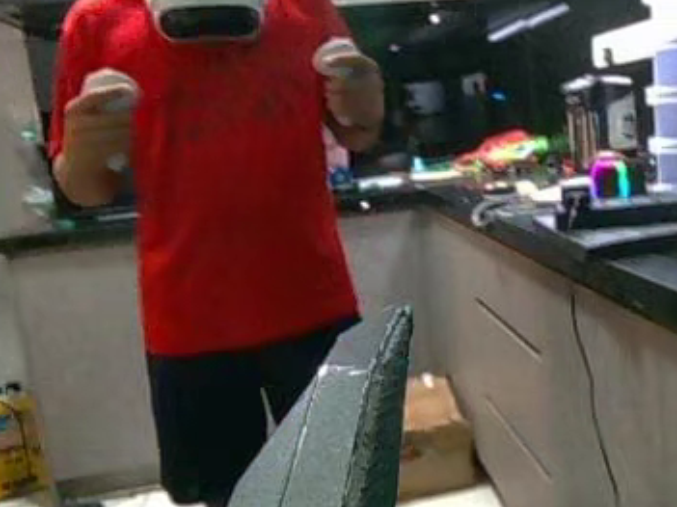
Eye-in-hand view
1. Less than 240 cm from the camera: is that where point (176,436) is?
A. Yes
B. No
A. Yes
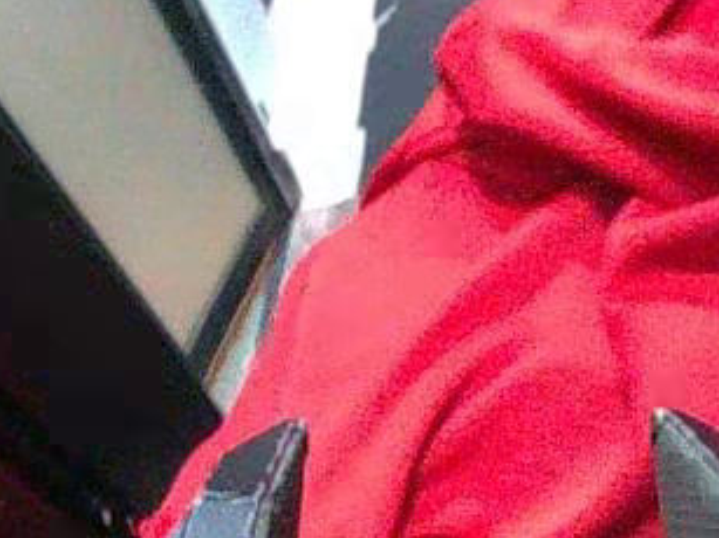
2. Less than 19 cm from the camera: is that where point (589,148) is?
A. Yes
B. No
B. No
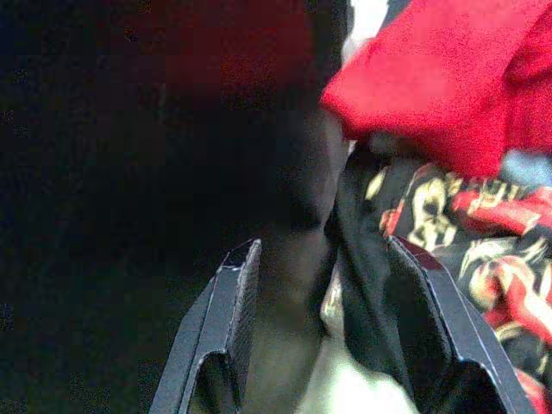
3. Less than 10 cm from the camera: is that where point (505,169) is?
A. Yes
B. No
B. No
